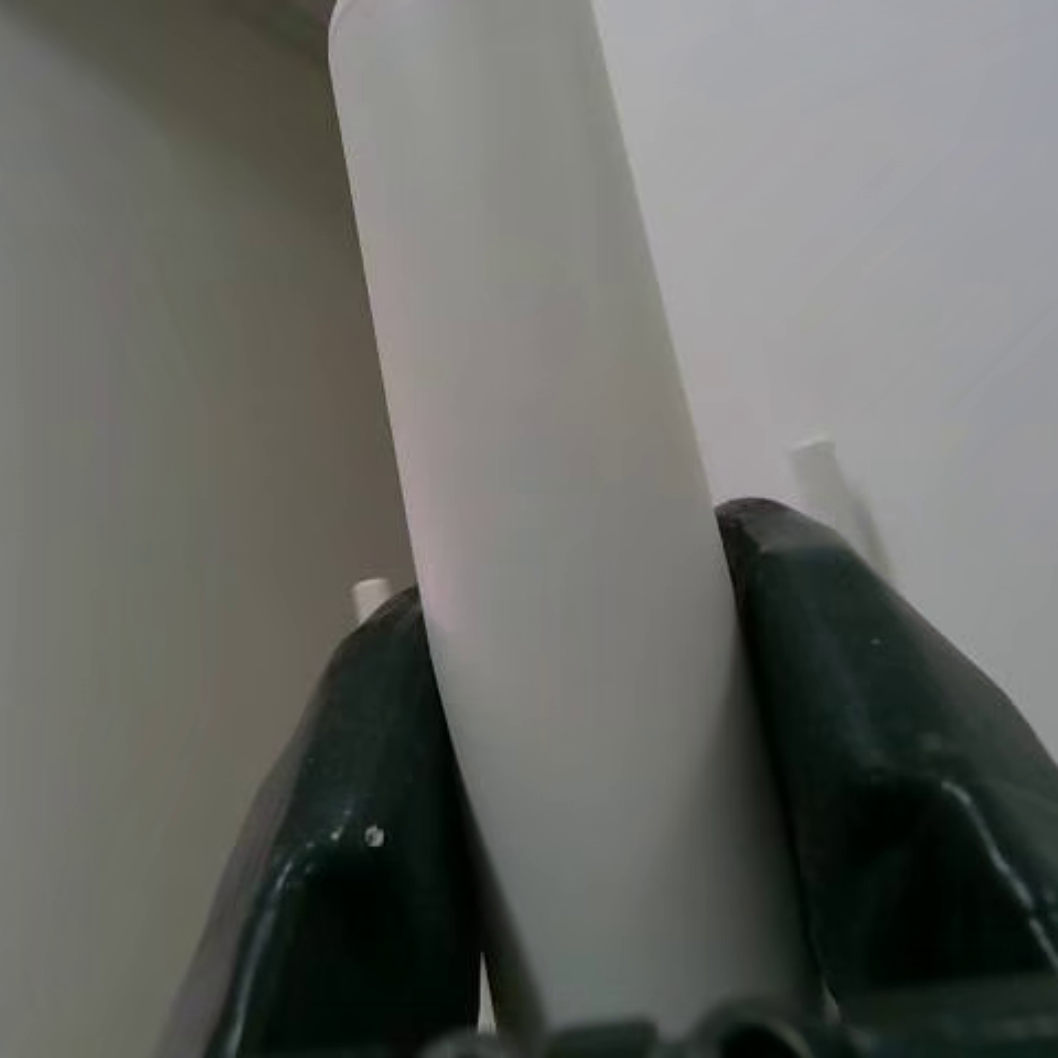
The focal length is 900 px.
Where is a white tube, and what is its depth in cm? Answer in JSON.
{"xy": [574, 578], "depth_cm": 6.8}
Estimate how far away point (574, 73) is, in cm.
7.7
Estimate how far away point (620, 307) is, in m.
0.07
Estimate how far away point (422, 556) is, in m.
0.08
